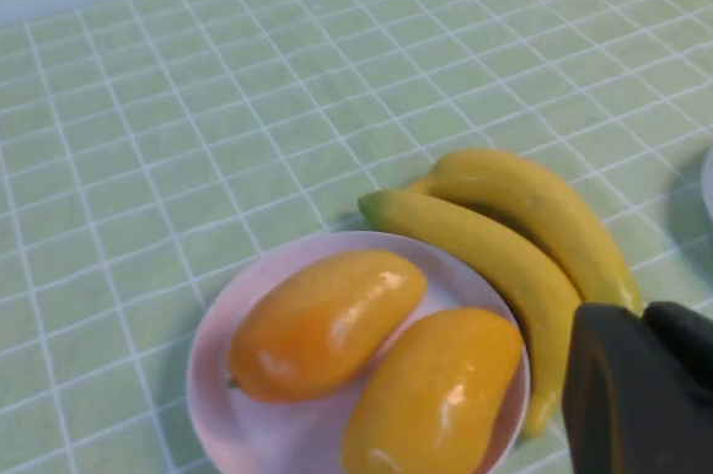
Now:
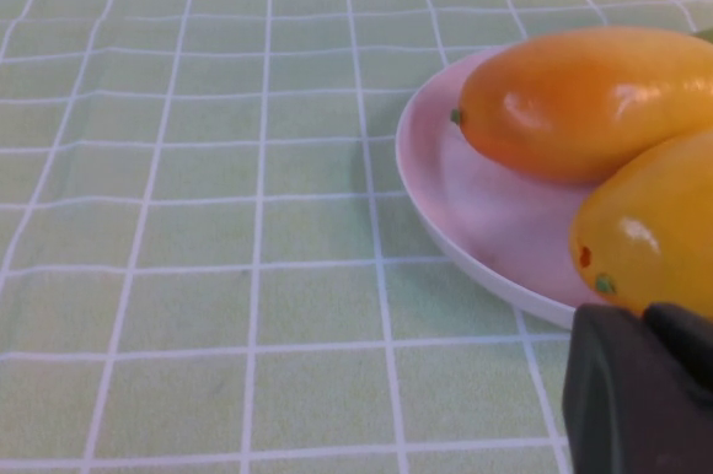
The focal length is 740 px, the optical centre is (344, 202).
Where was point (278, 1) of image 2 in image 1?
[34, 267]
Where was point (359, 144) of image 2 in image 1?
[150, 420]
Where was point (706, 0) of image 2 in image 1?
[386, 157]
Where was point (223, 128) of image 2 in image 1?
[27, 445]
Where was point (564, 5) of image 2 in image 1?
[281, 196]
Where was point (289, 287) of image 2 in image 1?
out of view
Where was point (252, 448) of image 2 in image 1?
out of view
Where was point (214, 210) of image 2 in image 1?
out of view
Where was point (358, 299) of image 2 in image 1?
out of view
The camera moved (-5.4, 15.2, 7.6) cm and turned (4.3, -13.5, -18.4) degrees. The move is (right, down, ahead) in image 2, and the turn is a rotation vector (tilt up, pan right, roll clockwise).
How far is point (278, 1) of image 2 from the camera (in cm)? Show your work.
Match in image 1: (34, 267)
Lens distortion: small
Corrected for the turn = (34, 267) rotated by (-4.3, 13.5, 18.4) degrees = (207, 248)
Shift in y = 248 - 1 = 247 px
Pixels from centre = 248 - 202 = 46 px
Depth = (focal length × move down - pixels from centre × move ahead) / shift = (740 × 15.2 - 46 × 7.6) / 247 = (11248 - 349.6) / 247 = 10898.4 / 247 = 44.1 cm
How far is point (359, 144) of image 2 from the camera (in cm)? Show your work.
Match in image 1: (150, 420)
Lens distortion: small
Corrected for the turn = (150, 420) rotated by (-4.3, 13.5, 18.4) degrees = (258, 426)
Shift in y = 426 - 144 = 282 px
Pixels from centre = 426 - 202 = 224 px
Depth = (focal length × move down - pixels from centre × move ahead) / shift = (740 × 15.2 - 224 × 7.6) / 282 = (11248 - 1702.4) / 282 = 9545.6 / 282 = 33.8 cm
